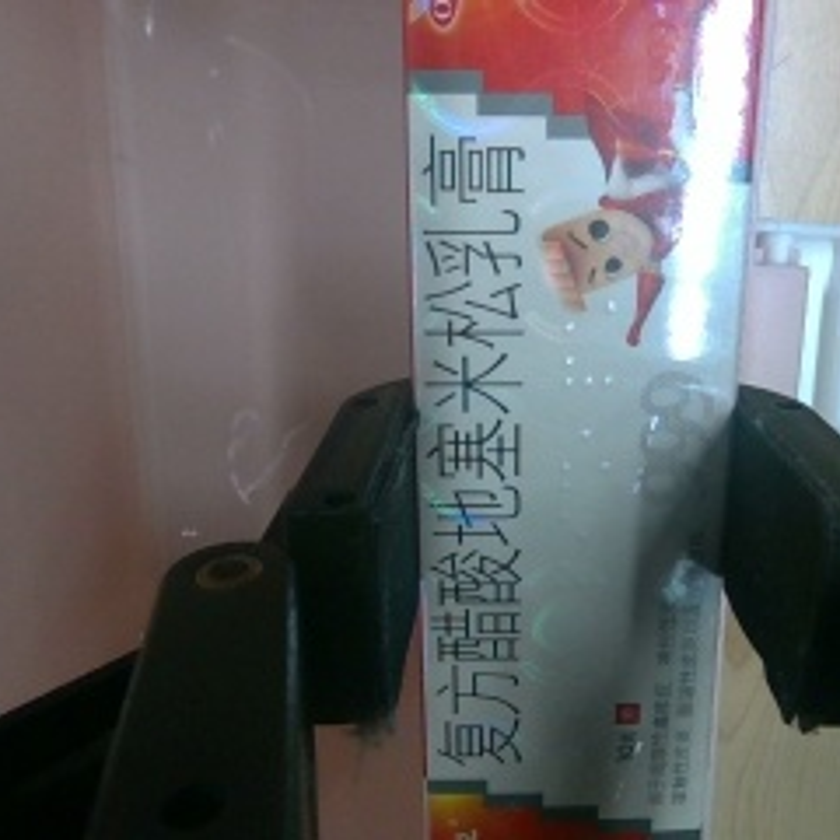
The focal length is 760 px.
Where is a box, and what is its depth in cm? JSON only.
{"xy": [579, 99], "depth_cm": 8.6}
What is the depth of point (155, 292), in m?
0.232
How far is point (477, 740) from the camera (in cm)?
10.2
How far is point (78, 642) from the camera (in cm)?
26.0
